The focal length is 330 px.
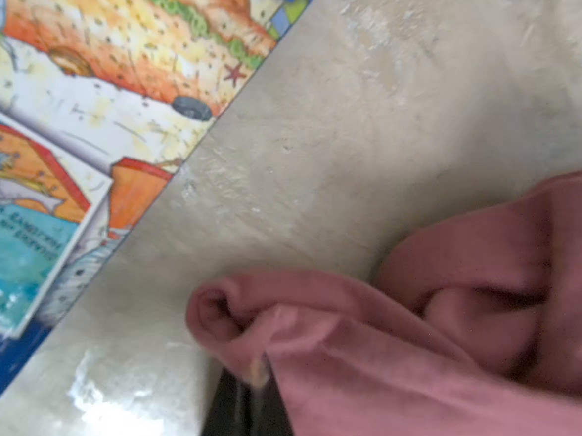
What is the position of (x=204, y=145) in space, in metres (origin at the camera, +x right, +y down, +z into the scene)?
(-0.028, -0.022, 0.103)

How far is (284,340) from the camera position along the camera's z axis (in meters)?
0.104

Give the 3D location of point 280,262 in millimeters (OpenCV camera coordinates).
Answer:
(-5, 14, 121)

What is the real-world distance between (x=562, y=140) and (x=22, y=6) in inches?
8.62

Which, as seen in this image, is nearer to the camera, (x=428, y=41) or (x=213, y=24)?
(x=213, y=24)

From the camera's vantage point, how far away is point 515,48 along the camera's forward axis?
0.155 m

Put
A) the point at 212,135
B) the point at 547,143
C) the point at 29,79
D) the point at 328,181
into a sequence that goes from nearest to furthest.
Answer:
the point at 29,79 → the point at 212,135 → the point at 328,181 → the point at 547,143

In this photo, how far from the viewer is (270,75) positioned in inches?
4.28

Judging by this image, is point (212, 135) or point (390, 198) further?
point (390, 198)

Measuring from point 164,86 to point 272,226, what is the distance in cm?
5.9

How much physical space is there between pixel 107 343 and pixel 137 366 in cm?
1.2

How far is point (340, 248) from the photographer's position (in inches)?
5.16

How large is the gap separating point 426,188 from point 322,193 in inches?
1.90

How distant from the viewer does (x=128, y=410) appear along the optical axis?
0.106m

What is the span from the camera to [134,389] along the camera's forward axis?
0.346 feet

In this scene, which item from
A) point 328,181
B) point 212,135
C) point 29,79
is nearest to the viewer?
point 29,79

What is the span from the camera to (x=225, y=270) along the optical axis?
0.112 metres

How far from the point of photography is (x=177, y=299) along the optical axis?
107mm

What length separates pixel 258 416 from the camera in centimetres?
7.3

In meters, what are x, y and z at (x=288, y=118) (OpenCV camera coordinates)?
(-0.002, -0.033, 0.114)

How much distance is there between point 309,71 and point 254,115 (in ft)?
0.084

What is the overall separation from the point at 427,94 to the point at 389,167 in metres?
0.033
